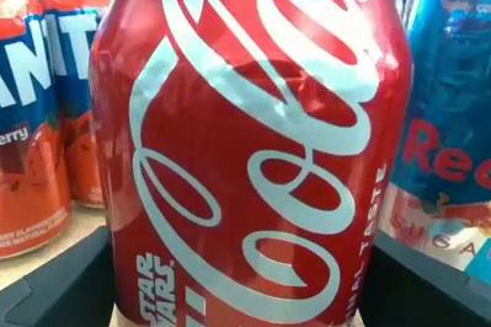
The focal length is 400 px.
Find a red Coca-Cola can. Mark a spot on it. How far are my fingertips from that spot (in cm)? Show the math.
Where the fingertips would meet: at (246, 250), depth ≈ 10.9 cm
Red Coca-Cola can: at (251, 65), depth ≈ 6.1 cm
Ahead = object depth - fingertip depth = 6.1 - 10.9 = -4.8 cm
Right of the fingertips ≈ -0.4 cm
Down from the fingertips ≈ -3.6 cm
Distance = √(ahead² + right² + down²) = √((-4.8)² + (-0.4)² + (-3.6)²) = 6.0 cm
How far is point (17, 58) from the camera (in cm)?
15.4
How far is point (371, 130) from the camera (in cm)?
6.6
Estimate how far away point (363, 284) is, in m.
0.10
